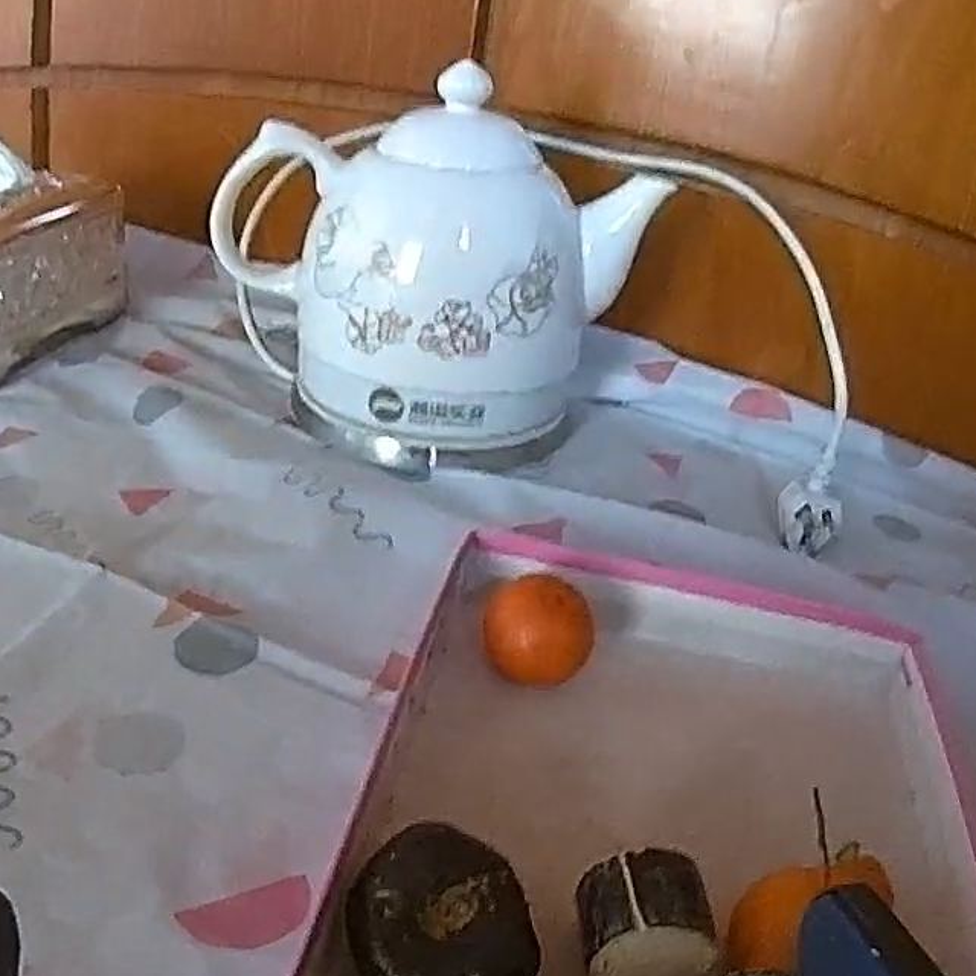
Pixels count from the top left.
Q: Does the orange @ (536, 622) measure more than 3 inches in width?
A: no
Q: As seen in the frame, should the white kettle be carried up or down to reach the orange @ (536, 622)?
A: down
